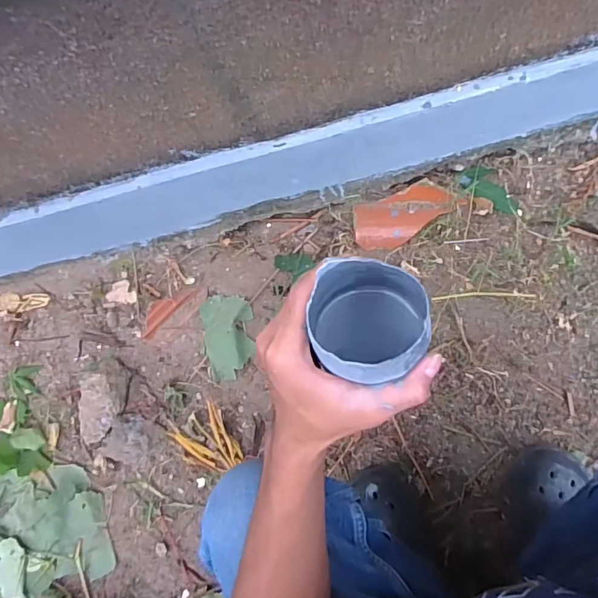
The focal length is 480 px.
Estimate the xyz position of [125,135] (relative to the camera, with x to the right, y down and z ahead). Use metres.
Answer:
(-0.203, -0.192, 0.592)

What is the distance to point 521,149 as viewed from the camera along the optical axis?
2.540 ft

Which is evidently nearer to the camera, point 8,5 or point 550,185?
point 8,5

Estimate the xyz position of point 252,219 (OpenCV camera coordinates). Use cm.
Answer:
(-7.7, -13.5, 84.1)

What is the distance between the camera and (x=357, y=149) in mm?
681

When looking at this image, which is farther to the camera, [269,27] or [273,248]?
[273,248]

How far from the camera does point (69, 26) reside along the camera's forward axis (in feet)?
1.46

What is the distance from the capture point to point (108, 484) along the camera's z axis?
0.80m

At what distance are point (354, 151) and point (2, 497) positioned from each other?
2.629ft

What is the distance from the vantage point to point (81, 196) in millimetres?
686

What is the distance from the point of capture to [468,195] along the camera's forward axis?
807 millimetres

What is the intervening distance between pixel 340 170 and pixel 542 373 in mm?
445

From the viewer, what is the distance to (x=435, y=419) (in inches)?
28.88

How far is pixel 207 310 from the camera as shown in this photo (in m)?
0.85

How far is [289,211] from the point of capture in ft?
2.74

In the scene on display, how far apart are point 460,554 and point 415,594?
0.28 meters

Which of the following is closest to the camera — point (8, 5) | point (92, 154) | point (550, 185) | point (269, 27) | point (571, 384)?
point (8, 5)

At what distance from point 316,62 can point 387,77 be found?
9.5 cm

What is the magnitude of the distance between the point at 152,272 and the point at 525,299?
62.8 cm

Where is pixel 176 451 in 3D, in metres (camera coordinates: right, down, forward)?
(-0.200, 0.251, 0.792)

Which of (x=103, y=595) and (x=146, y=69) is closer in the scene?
(x=146, y=69)

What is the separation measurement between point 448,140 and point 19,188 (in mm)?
593

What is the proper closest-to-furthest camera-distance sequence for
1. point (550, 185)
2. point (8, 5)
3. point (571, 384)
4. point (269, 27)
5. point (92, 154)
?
point (8, 5) < point (269, 27) < point (92, 154) < point (571, 384) < point (550, 185)
